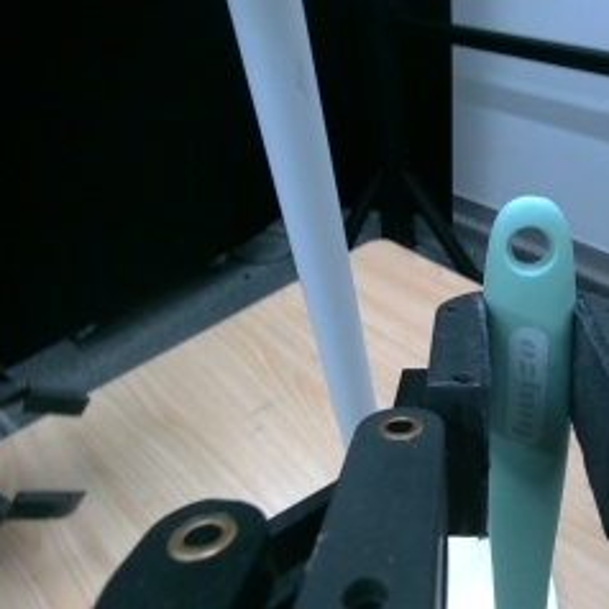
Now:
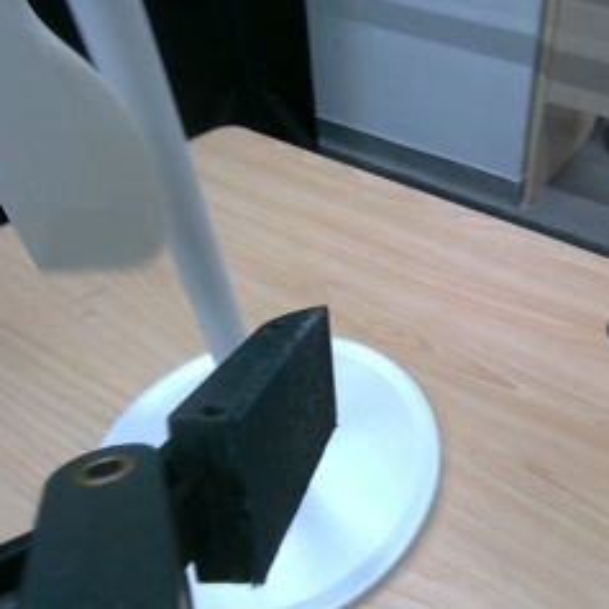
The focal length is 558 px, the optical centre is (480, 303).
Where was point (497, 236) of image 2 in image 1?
out of view
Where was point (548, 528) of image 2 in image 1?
out of view
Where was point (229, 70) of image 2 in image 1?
[377, 155]
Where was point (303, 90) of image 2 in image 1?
[439, 170]
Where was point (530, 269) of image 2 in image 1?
out of view
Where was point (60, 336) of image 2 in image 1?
[234, 449]
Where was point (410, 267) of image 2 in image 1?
hidden
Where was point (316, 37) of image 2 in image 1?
[455, 122]
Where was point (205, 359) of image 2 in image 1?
hidden
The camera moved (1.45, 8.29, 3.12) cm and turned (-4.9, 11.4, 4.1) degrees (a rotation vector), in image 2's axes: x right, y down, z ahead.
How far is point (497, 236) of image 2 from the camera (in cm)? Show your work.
In image 1: out of view, so can't triangulate
Estimated depth: about 54.5 cm
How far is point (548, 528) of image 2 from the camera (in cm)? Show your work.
In image 1: out of view, so can't triangulate
Estimated depth: about 33.0 cm
